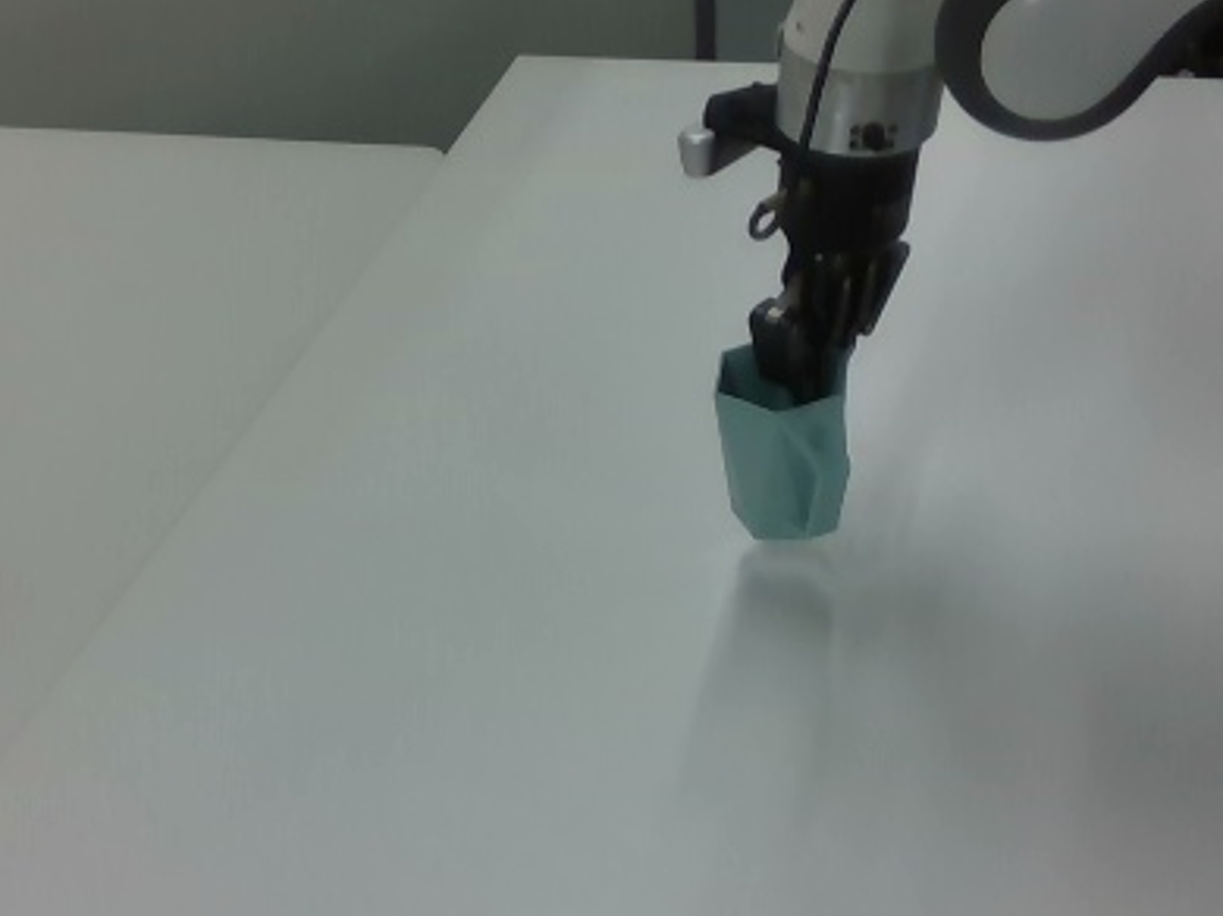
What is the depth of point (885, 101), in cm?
99.7
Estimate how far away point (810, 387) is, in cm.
114.4
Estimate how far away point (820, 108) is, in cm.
101.0
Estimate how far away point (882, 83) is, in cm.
99.0
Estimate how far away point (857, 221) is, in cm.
104.8
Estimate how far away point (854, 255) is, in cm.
109.6
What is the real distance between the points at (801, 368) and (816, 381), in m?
0.012
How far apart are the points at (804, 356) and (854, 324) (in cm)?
5.1
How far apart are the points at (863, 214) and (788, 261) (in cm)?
5.2
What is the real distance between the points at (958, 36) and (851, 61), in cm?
9.9
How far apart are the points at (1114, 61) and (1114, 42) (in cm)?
0.9
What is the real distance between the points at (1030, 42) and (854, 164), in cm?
17.5
